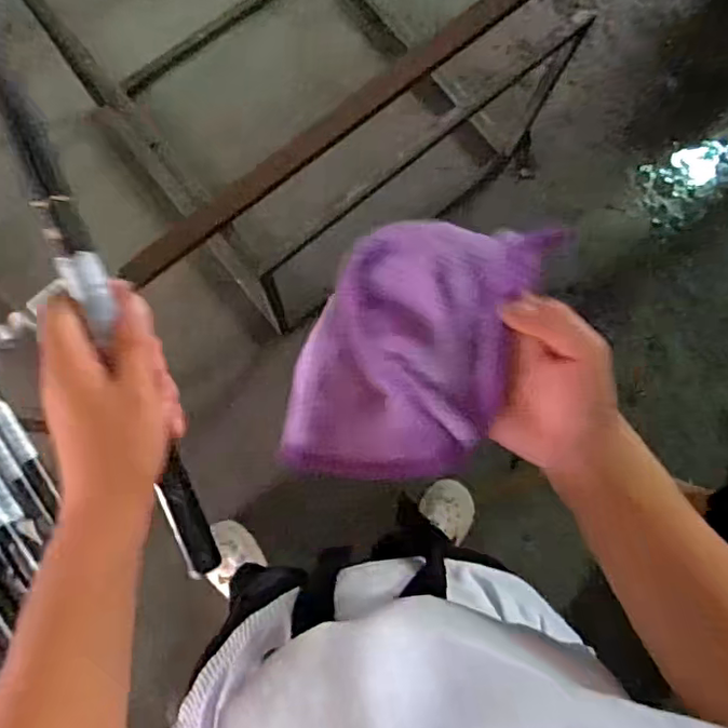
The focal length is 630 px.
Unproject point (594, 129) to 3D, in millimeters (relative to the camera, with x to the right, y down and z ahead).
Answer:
(531, -539, 1429)

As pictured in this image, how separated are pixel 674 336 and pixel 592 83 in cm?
60.9

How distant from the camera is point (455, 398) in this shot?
0.359 metres

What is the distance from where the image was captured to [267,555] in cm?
124.5

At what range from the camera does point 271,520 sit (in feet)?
4.087

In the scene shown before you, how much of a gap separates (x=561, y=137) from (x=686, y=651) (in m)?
1.361

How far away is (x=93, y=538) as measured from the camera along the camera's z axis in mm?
320

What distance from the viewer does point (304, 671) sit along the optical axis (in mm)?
334

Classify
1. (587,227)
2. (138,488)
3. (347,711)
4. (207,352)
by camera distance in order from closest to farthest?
(347,711) → (138,488) → (207,352) → (587,227)

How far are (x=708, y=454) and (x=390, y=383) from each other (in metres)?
0.968

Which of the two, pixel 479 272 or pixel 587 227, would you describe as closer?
pixel 479 272

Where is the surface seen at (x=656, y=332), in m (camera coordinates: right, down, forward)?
(0.603, -0.067, 1.285)

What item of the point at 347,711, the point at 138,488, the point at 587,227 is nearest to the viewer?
the point at 347,711

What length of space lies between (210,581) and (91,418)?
988 millimetres

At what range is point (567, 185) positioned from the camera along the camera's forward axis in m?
1.515

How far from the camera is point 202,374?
1239mm

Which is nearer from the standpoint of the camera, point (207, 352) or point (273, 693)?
point (273, 693)

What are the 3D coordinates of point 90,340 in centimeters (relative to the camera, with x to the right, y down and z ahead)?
(-14.6, -1.3, 33.9)

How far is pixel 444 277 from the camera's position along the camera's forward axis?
333mm

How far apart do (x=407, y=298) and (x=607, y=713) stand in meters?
0.220

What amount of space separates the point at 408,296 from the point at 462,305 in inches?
1.19

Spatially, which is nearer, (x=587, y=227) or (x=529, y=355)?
(x=529, y=355)

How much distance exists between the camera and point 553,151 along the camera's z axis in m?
1.514
